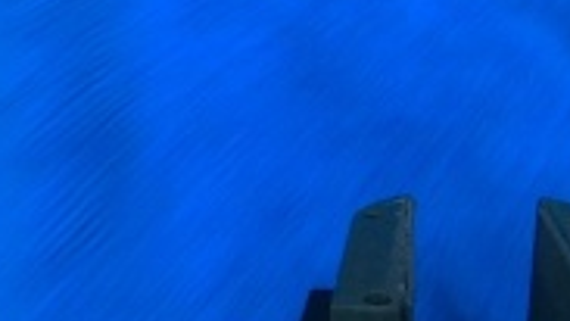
[request] Tell me the distance between the camera and pixel (515, 157).
[reply] 148mm, roughly.
[request] How far is pixel (484, 110) located from pixel (362, 17)?
[reply] Around 42mm, point to point.
[request] does the camera sit more than 75mm from pixel (185, 45)
True or false?
[reply] True
[request] What's the range from the camera to pixel (484, 110)?
[reply] That's 157mm.
[request] Has pixel (85, 148) got more than 80mm of space between it and the camera? True or false?
[reply] True
[request] How far away does pixel (453, 216) sit from the point where this was shot?
[reply] 143mm.
[request] Of pixel (263, 191) and pixel (362, 17), which lies nearer to the camera?
[reply] Pixel (263, 191) sits closer.
